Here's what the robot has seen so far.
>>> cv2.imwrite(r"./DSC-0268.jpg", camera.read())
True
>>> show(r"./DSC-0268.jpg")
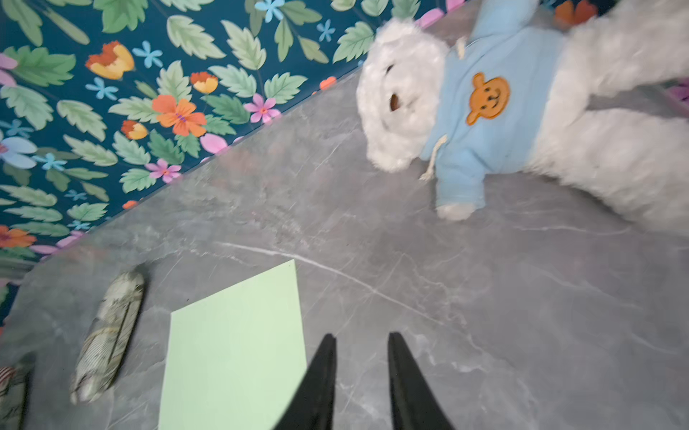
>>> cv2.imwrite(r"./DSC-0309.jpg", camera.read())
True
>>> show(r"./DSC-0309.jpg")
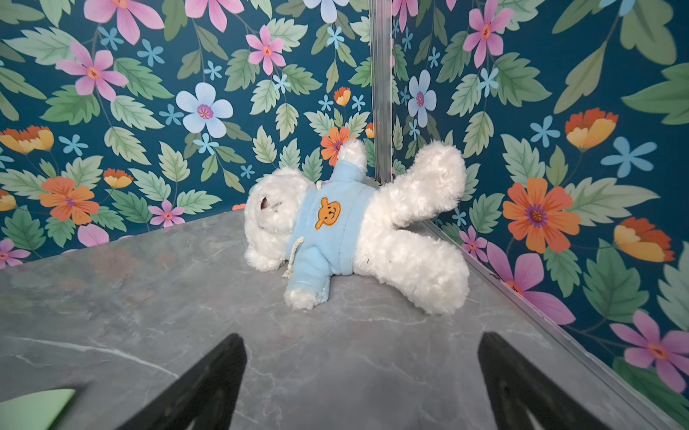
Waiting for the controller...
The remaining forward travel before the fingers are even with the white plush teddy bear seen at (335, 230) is 189mm.
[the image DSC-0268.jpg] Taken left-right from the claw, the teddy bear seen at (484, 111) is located 111mm right.
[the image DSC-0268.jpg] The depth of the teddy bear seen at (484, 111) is 210mm.
